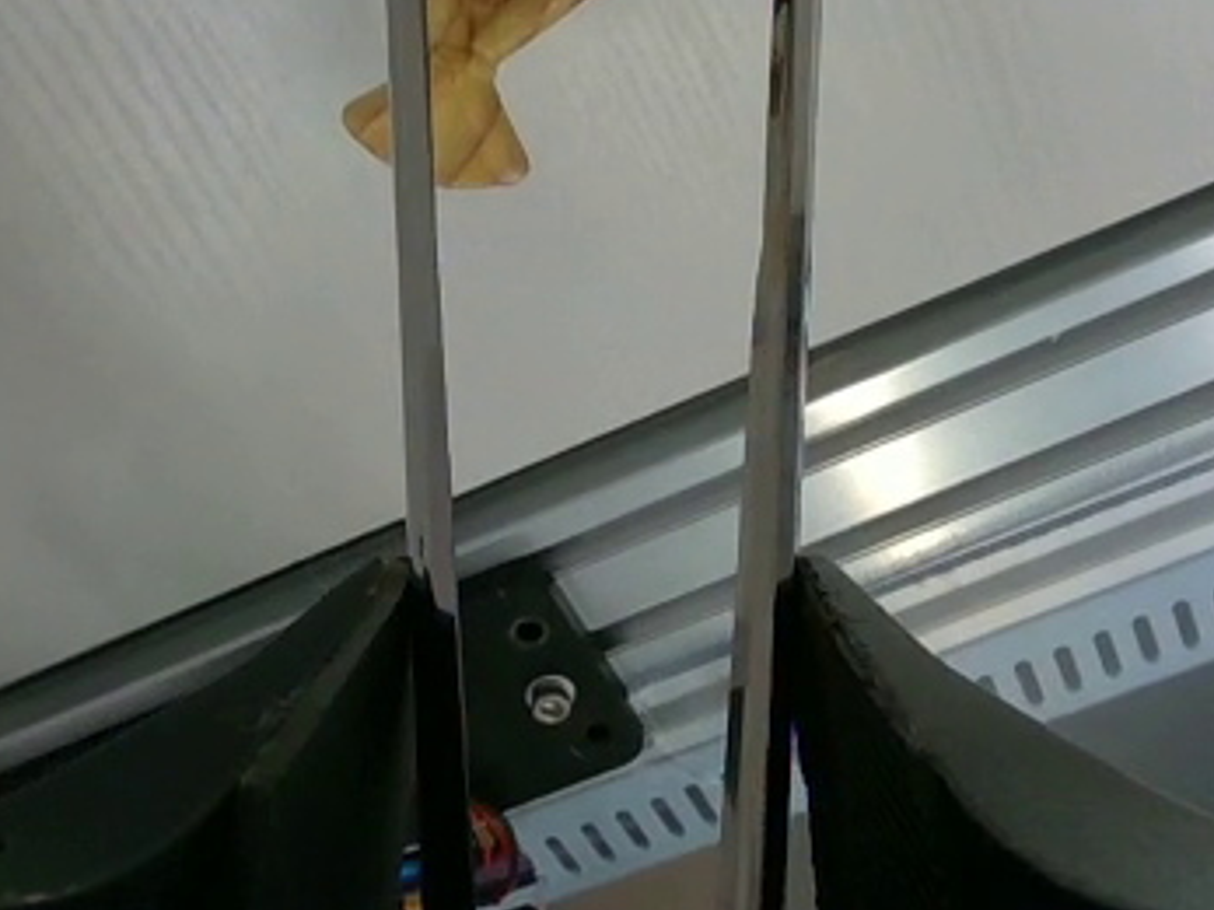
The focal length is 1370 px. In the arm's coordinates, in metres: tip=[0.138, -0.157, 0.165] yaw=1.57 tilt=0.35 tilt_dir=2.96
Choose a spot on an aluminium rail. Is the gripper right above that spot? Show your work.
Aluminium rail: at (1131, 372)
Going straight down, the gripper lands at: (555, 119)
Gap right in the image ≈ 0.136 m
Gap up in the image ≈ -0.067 m
Image right, in the arm's axes = (cos(yaw), sin(yaw)) = (cos(1.57), sin(1.57)) = (0.001, 1.000)
Image up, in the arm's axes = (-sin(yaw), cos(yaw)) = (-1.000, 0.001)
Move = gap right * image right + gap up * image up = 0.136 * (0.001, 1.000) + (-0.067) * (-1.000, 0.001) = (0.067, 0.136) m
Goal = tip + move = (0.138, -0.157) + (0.067, 0.136) = (0.205, -0.021) m
Distance to move = sqrt(0.067^2 + 0.136^2) = 0.152 m
Lined up (within 0.02 m)? 0.152 >= 0.02, so no
